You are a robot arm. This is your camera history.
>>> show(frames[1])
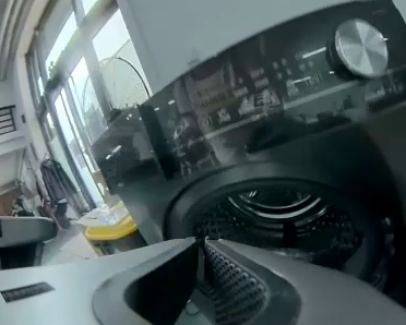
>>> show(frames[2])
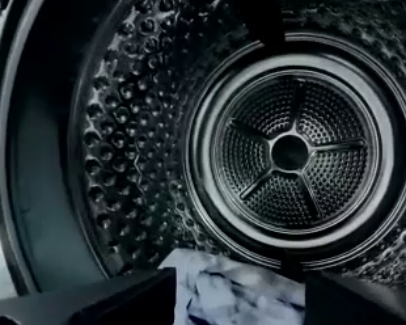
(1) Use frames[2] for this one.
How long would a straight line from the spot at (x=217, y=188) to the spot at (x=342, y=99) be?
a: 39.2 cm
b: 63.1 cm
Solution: a: 39.2 cm
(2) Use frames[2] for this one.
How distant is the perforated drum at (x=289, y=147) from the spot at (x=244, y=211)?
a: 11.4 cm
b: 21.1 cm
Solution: b: 21.1 cm
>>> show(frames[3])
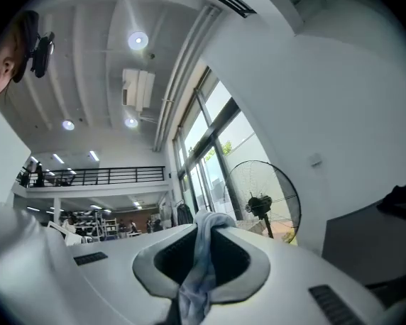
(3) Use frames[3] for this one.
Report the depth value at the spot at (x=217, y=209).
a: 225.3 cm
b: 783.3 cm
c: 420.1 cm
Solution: a: 225.3 cm
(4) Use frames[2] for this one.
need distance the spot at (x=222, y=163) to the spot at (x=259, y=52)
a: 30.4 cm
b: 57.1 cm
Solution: a: 30.4 cm
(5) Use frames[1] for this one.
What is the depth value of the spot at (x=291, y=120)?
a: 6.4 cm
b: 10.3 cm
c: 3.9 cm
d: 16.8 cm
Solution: d: 16.8 cm
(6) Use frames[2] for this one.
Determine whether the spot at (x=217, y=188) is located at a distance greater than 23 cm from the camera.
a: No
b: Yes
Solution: b: Yes
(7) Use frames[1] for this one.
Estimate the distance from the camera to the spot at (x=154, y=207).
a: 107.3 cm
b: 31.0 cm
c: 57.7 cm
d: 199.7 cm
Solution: b: 31.0 cm
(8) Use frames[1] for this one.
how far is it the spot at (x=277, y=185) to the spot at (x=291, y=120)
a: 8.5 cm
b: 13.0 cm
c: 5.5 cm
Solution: a: 8.5 cm
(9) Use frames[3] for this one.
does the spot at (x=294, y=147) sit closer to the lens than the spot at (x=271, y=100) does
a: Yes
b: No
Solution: a: Yes
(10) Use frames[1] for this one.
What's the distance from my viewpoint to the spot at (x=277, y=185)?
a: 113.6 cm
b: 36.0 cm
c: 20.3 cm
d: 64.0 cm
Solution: c: 20.3 cm
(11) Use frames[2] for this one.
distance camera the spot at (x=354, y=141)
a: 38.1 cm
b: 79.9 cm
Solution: a: 38.1 cm
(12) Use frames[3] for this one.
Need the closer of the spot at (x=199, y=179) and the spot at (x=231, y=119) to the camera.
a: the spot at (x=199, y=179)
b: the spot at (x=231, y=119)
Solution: b: the spot at (x=231, y=119)
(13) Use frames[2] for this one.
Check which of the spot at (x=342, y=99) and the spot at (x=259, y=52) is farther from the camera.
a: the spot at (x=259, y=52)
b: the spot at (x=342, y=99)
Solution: a: the spot at (x=259, y=52)
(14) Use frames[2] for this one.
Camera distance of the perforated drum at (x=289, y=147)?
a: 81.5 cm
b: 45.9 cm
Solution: b: 45.9 cm
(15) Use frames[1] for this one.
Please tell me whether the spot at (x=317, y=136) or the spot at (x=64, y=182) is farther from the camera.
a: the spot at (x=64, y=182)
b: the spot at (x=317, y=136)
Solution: a: the spot at (x=64, y=182)
